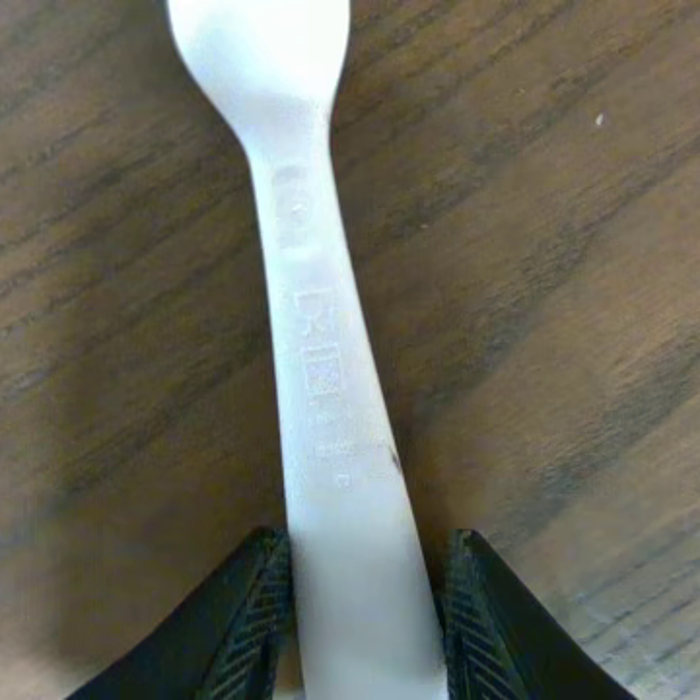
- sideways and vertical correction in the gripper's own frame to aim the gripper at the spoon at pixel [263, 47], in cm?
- Shift 1.4cm left and 7.3cm up.
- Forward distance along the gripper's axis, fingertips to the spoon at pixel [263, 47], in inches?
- Approximately 1.1in.
